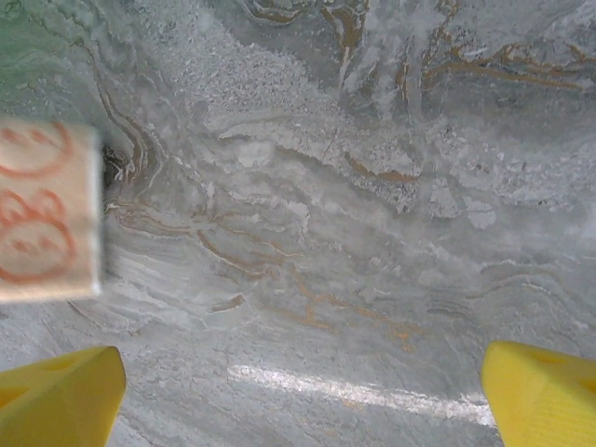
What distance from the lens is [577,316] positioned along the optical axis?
15.6cm

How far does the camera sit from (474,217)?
171mm

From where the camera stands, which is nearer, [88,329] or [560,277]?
[560,277]

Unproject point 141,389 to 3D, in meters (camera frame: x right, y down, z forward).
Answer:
(-0.109, 0.115, 0.249)

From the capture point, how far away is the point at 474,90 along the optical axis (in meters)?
0.170

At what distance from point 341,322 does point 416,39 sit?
15.0cm

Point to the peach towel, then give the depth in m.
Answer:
[47,214], 0.240 m

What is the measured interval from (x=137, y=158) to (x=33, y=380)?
0.657 ft

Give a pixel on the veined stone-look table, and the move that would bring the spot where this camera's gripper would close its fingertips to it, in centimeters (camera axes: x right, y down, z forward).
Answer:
[354, 186], offset (2.8, -5.5, 9.9)

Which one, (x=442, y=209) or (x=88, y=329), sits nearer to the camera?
(x=442, y=209)

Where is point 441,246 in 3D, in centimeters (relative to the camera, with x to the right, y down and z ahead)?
(6.9, 1.1, 17.7)

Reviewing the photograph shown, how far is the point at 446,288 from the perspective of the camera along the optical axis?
17.6 cm

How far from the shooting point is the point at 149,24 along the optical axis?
244 mm

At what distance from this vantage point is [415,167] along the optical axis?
0.181 m

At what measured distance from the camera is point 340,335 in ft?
0.643

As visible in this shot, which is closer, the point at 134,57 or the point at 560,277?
the point at 560,277

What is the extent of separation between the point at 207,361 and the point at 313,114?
0.539ft

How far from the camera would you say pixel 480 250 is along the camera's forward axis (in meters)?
0.170

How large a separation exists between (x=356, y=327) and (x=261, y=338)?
58 millimetres
